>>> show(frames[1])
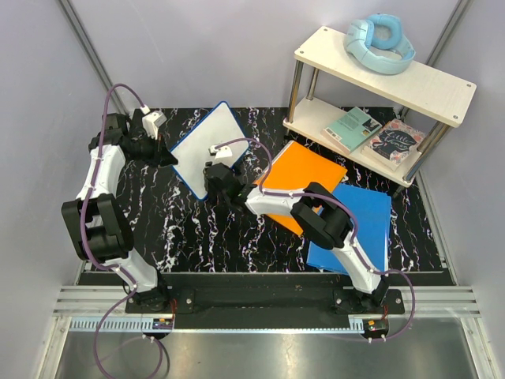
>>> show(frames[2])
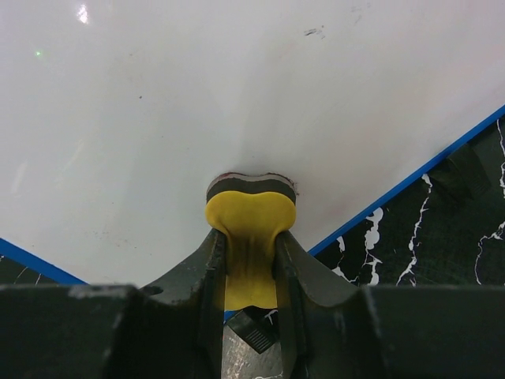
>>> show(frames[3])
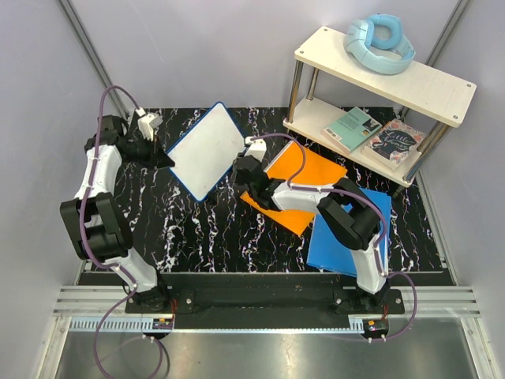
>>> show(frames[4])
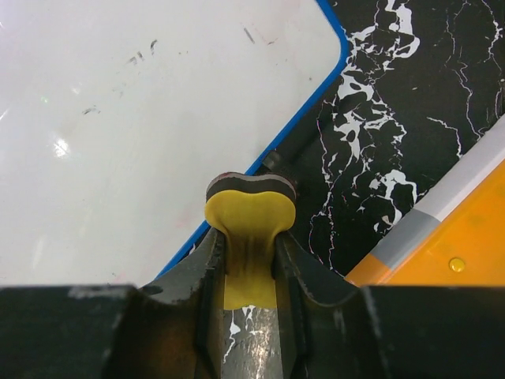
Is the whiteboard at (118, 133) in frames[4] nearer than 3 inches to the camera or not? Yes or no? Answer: No
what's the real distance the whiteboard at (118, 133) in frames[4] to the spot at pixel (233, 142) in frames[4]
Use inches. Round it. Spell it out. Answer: Three inches
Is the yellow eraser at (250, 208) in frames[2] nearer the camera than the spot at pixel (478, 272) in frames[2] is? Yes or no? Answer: Yes
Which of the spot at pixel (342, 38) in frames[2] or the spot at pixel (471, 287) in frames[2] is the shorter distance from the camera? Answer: The spot at pixel (471, 287) in frames[2]
